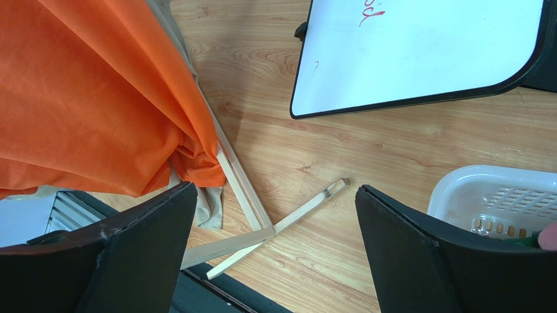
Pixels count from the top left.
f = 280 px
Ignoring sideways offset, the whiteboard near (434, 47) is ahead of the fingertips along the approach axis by 12 cm.
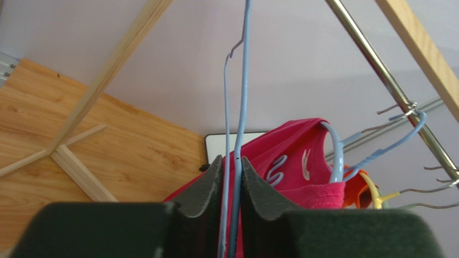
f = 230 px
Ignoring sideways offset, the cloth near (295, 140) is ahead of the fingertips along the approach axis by 13 cm.
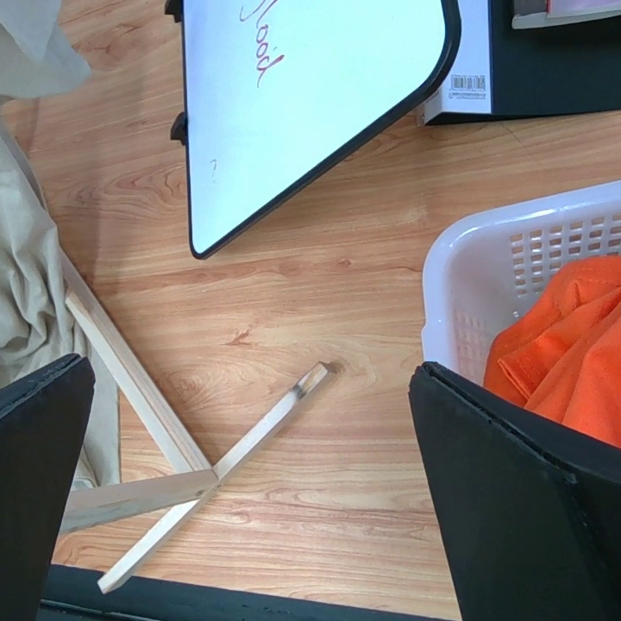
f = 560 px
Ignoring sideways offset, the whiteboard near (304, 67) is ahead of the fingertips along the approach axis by 26 cm.
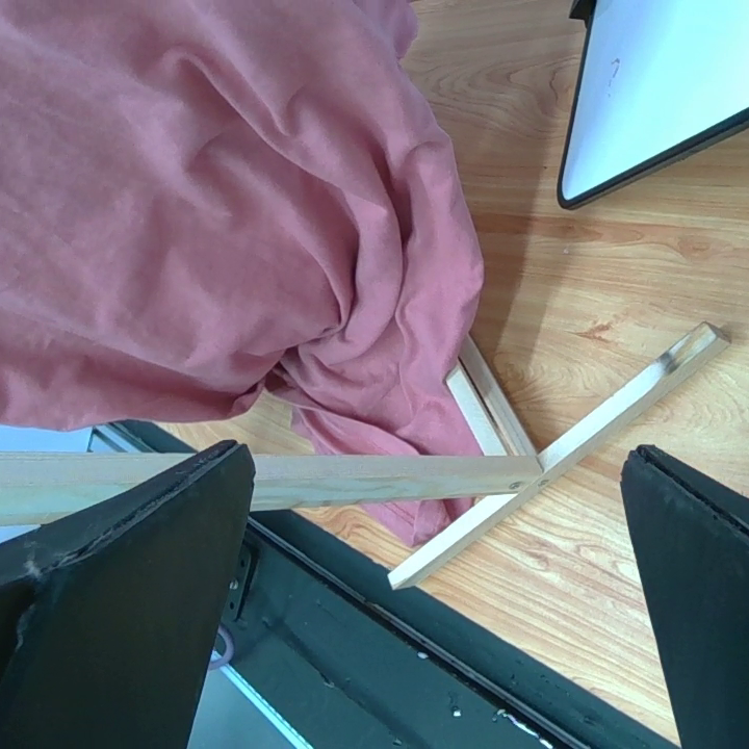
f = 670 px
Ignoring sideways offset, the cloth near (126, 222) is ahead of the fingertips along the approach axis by 23 cm.
